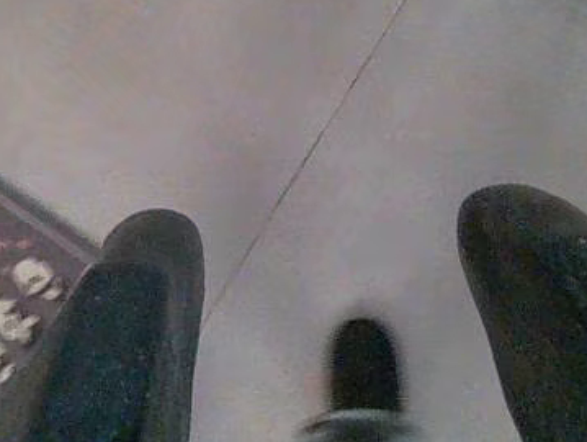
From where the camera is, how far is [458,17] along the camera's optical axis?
636mm

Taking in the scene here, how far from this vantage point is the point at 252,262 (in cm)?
65.2

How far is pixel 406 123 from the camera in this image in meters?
0.637

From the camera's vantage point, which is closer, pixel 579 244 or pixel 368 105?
pixel 579 244

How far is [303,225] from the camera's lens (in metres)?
0.646

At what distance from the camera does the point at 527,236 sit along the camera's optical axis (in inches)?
3.16

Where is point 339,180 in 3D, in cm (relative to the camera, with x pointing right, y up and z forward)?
(4.4, 4.0, 64.3)

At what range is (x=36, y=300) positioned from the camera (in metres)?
0.675

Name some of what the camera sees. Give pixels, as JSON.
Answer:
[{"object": "tiled floor", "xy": [270, 15]}]

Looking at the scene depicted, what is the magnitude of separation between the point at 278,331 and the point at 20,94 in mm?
380

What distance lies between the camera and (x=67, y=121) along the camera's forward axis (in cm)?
68.6

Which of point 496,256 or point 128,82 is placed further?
point 128,82

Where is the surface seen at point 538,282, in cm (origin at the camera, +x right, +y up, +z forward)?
(2.7, -0.7, 7.6)

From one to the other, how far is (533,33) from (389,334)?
1.036 feet

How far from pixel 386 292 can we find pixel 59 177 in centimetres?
35.9

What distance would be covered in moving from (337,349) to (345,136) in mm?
204

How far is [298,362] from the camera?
0.641 metres
